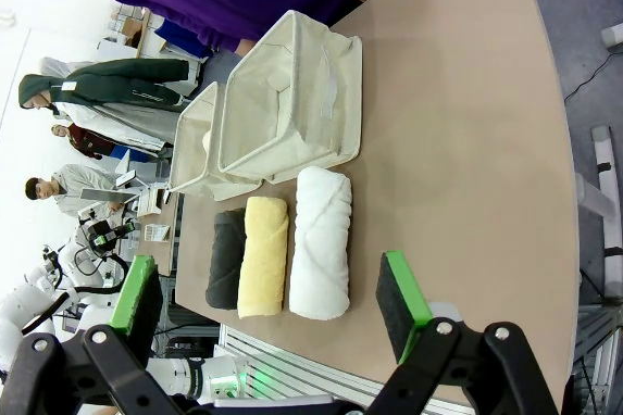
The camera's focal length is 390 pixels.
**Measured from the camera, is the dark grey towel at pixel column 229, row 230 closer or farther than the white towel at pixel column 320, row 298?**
farther

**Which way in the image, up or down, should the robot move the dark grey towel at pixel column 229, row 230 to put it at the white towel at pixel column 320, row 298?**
down

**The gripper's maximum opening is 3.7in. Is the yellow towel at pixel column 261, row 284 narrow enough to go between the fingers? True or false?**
True.

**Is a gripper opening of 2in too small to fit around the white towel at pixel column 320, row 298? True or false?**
True.

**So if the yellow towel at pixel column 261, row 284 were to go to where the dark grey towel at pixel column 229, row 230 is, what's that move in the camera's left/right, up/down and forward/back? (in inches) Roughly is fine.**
left by 3, up by 3, forward by 6

